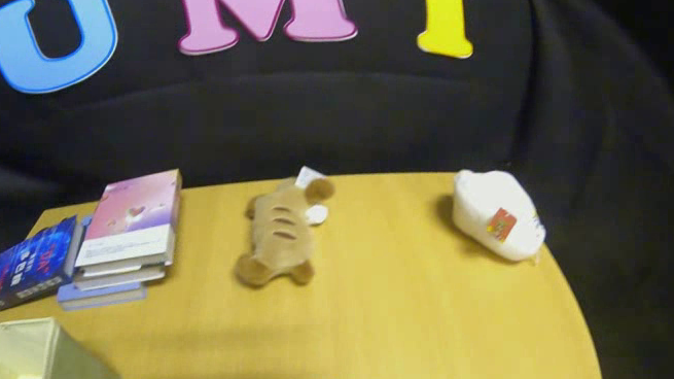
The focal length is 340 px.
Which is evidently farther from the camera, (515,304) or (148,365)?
(515,304)

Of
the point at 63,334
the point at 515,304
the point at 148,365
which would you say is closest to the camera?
the point at 63,334

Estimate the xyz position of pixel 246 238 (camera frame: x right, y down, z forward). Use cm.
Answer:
(-16.7, 10.3, 60.4)

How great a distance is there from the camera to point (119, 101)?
0.634 meters

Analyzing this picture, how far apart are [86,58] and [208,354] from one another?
728 mm

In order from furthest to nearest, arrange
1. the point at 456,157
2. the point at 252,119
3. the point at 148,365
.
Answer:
1. the point at 456,157
2. the point at 252,119
3. the point at 148,365

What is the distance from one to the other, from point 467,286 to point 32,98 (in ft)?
3.347

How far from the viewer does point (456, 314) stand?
45.5 centimetres

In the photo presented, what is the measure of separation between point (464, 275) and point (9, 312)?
2.886 feet

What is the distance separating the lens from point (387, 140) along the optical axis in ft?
2.738

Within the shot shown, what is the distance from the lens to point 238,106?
71.3cm

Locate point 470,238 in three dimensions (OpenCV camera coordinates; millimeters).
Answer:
(257, 88, 602)

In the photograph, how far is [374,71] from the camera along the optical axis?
2.369 feet

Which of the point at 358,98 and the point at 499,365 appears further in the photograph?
the point at 358,98

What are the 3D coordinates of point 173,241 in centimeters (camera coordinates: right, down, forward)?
(-26.1, 9.1, 49.1)

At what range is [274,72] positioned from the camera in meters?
0.681

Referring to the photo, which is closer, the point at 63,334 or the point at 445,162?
the point at 63,334

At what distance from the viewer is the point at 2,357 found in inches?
9.10

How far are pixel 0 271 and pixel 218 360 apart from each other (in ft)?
1.877

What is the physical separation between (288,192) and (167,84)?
380mm

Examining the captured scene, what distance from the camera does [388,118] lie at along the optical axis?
2.619ft

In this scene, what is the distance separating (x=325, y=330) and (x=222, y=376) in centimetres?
16.0

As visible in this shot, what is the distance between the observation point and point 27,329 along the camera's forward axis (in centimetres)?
22.2
